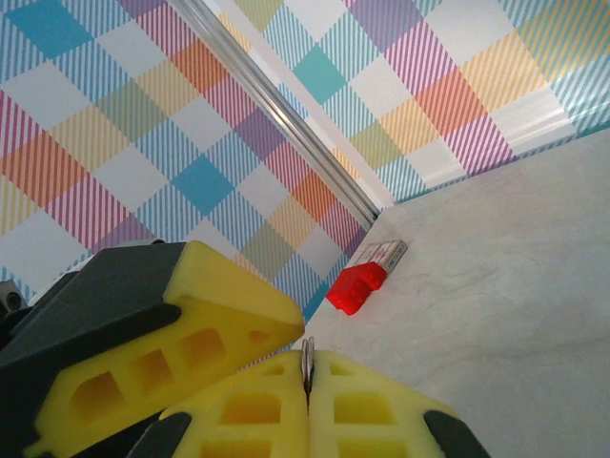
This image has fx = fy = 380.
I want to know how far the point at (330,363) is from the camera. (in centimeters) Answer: 8.3cm.
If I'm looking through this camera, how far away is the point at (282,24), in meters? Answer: 0.678m.
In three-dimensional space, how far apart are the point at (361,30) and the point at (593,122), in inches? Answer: 14.3in.
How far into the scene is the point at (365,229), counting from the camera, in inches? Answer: 34.5in.
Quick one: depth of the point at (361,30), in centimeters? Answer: 60.5cm.
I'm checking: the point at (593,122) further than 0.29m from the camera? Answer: Yep.
